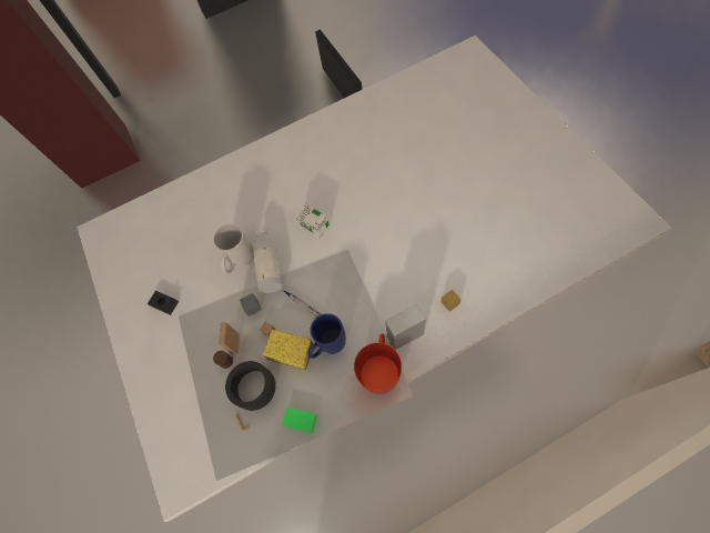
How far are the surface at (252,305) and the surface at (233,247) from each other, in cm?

19.8

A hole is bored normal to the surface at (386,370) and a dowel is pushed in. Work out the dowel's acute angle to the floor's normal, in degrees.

0

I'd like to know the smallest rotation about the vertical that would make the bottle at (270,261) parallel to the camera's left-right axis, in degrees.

78

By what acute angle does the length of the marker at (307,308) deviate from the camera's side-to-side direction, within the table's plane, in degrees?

36

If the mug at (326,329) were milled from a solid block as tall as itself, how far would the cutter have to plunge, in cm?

8.7

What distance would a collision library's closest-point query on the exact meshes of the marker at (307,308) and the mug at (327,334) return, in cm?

1.0

